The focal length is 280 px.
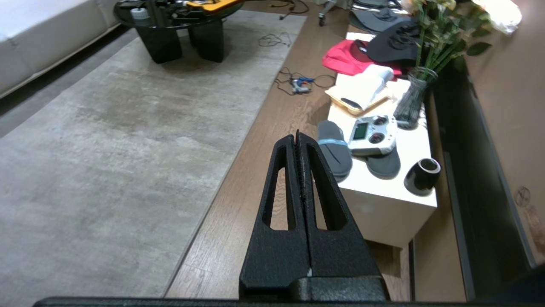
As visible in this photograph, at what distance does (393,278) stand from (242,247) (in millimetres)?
608

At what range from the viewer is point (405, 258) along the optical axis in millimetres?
1104

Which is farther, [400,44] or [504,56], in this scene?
[400,44]

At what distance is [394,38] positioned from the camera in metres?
1.361

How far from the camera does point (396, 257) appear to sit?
1.106 meters

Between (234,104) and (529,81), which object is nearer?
(529,81)

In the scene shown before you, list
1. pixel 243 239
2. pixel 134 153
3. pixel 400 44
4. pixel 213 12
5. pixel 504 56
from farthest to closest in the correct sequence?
pixel 213 12
pixel 134 153
pixel 400 44
pixel 243 239
pixel 504 56

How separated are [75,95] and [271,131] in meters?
1.413

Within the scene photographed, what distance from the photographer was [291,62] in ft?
7.131

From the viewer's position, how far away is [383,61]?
1.286 meters

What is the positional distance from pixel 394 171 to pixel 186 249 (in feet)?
2.852

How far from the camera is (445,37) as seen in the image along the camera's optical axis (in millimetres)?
902

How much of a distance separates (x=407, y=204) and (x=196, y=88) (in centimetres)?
156.8

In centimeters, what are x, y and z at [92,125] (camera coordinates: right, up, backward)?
(-110.4, 15.9, -168.4)

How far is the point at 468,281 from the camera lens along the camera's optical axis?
681 millimetres

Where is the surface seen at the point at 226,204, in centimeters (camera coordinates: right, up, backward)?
(-21.3, -24.9, -129.1)

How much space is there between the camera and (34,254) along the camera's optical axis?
113.7 cm

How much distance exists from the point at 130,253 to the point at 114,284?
0.399ft

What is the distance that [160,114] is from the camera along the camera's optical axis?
1.747 meters

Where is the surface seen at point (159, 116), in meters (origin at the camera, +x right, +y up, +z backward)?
(-0.711, 0.220, -1.734)

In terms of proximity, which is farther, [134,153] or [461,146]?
[134,153]

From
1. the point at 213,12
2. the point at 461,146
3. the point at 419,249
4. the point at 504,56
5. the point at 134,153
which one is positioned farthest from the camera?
the point at 213,12

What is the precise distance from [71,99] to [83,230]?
1.103 meters
